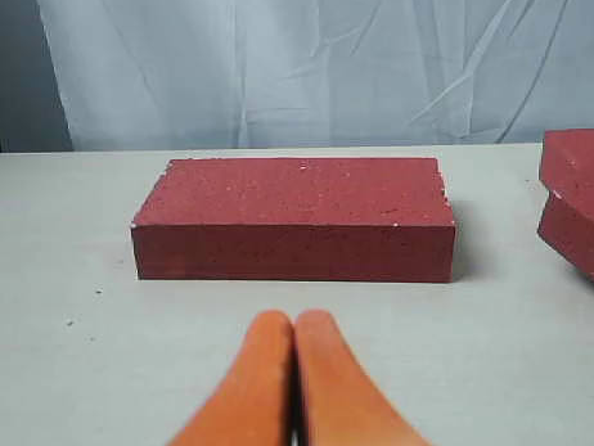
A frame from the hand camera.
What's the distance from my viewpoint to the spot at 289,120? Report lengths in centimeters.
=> 72.9cm
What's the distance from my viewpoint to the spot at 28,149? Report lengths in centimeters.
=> 77.7cm
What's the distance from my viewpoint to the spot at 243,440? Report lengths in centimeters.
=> 7.6cm
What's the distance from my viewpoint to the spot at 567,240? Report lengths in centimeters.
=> 45.2cm
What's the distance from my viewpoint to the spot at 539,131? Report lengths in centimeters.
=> 72.6cm
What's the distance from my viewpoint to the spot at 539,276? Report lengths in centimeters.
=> 47.9cm
